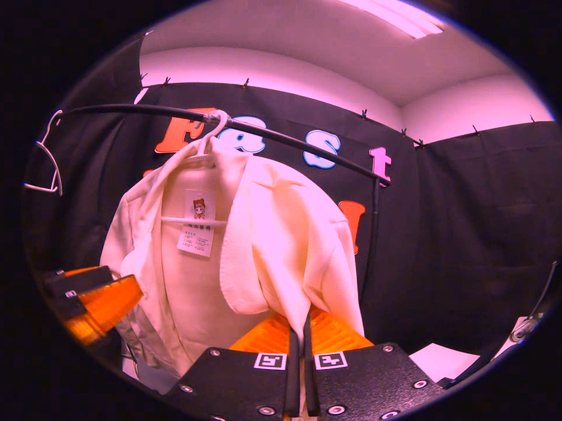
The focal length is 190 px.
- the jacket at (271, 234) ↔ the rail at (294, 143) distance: 24.8 centimeters
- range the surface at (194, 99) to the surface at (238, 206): 108.8 centimeters
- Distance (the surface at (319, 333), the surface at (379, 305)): 112.5 centimeters
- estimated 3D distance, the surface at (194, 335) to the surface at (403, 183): 130.4 centimeters
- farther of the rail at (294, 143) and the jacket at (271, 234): The rail
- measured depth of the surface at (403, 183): 101.2 centimeters
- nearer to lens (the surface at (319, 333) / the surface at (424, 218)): The surface at (319, 333)
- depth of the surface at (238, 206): 14.7 centimeters
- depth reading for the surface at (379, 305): 88.2 centimeters
